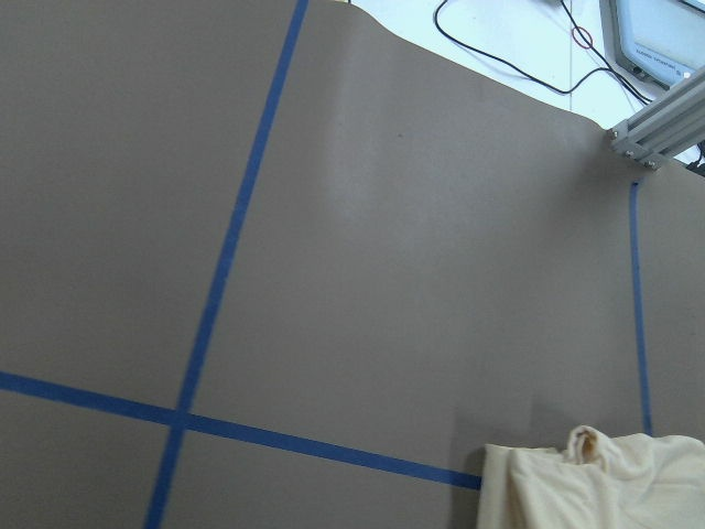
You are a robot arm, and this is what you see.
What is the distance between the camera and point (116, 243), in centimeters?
35.6 centimeters
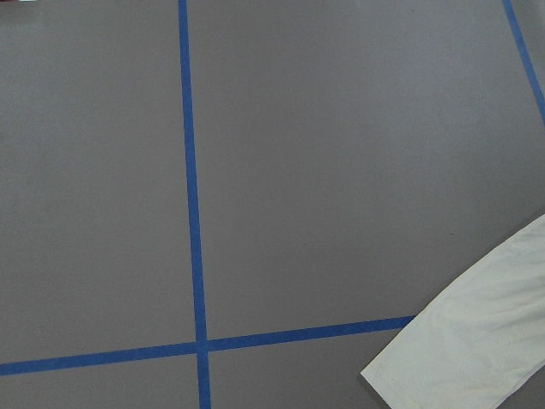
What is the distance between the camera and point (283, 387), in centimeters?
35.7 centimeters
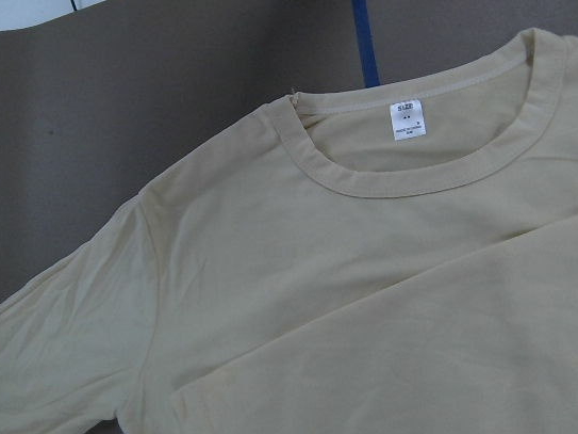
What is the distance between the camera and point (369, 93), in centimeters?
34.4 centimeters
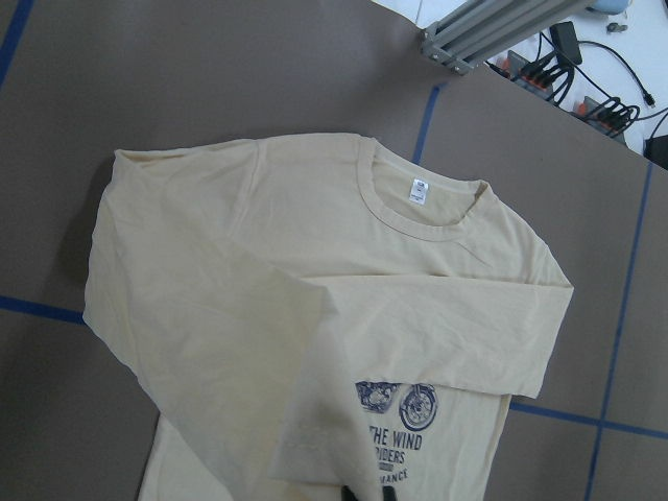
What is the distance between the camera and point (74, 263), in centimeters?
40.7 centimeters
